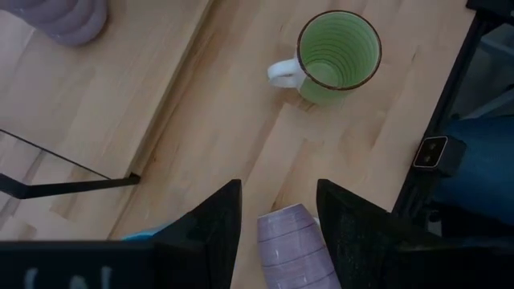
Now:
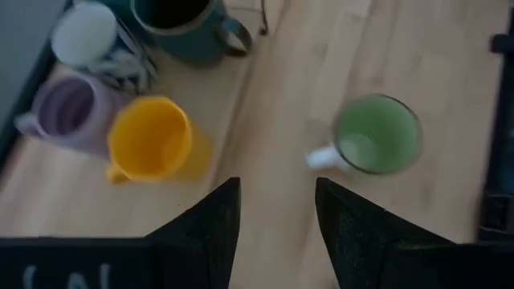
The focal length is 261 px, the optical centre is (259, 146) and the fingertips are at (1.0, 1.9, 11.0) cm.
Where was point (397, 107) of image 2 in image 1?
[361, 23]
